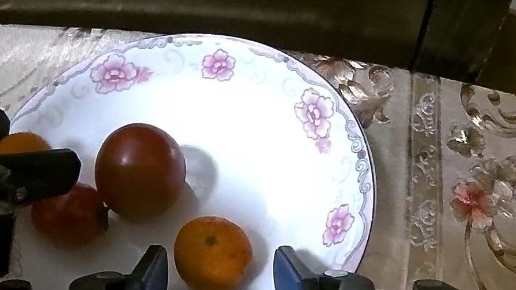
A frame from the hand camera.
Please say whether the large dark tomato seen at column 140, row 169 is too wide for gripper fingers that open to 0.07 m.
No.
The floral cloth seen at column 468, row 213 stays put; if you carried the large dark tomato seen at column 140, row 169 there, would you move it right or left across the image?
right
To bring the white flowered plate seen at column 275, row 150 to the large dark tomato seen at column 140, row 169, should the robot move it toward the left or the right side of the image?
left
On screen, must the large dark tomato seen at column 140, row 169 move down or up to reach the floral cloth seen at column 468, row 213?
down
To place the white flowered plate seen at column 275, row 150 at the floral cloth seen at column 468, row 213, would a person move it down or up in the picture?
down
